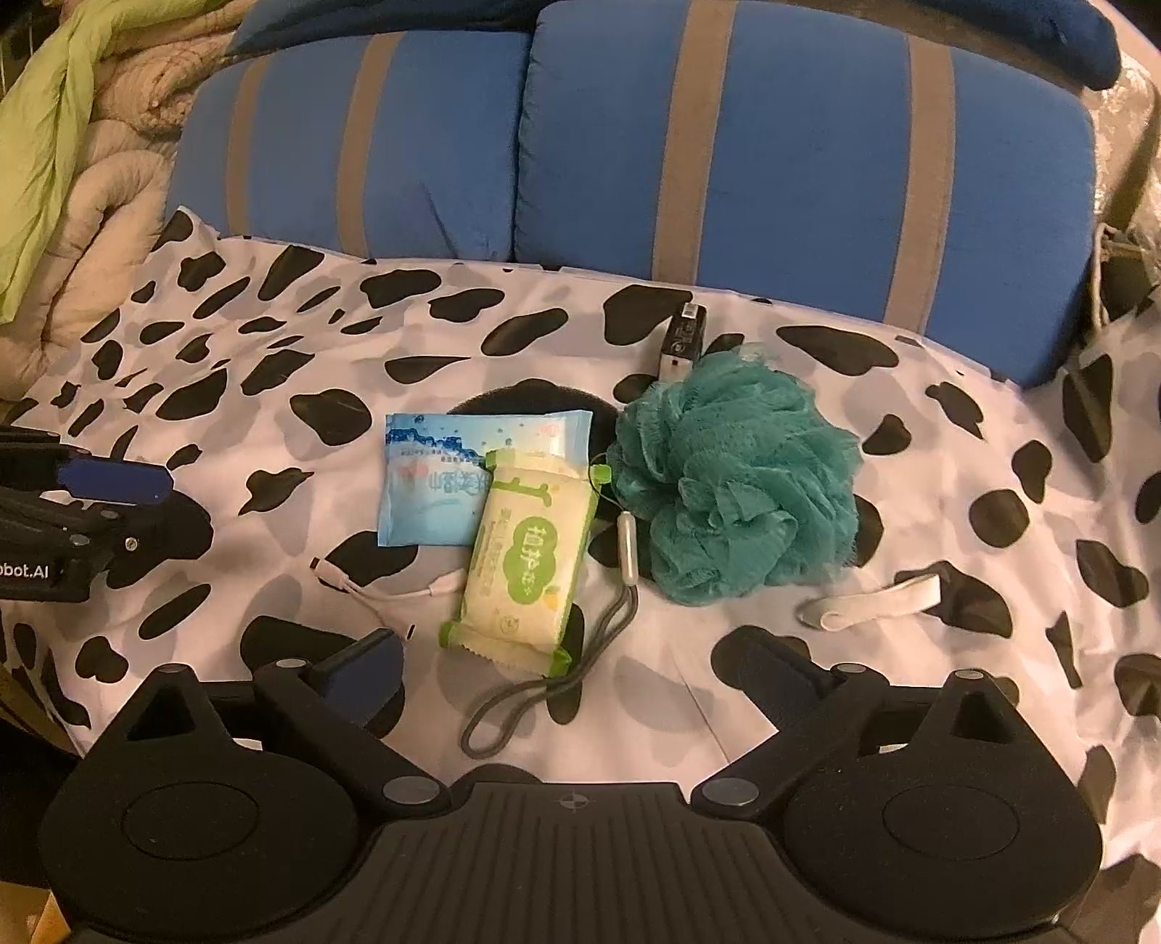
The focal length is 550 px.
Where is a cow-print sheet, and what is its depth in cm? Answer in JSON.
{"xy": [252, 365], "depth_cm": 44.4}
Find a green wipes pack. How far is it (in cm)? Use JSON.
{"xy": [542, 502], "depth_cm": 26.9}
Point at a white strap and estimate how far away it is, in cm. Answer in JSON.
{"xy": [832, 614], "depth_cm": 24.8}
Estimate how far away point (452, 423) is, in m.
0.303
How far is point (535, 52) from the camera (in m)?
0.416
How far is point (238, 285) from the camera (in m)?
0.591
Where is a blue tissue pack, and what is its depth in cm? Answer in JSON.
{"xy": [437, 480], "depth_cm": 30.3}
